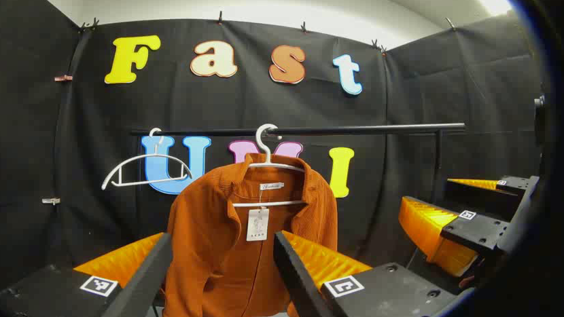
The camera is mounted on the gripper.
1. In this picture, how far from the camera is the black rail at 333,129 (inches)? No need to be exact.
17 in
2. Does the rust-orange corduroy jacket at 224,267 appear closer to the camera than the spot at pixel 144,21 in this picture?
Yes
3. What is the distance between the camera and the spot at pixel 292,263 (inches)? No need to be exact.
4 in
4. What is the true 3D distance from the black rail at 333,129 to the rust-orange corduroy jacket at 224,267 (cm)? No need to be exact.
46 cm
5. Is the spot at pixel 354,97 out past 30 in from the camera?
Yes
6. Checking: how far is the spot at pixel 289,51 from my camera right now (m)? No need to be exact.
1.07 m
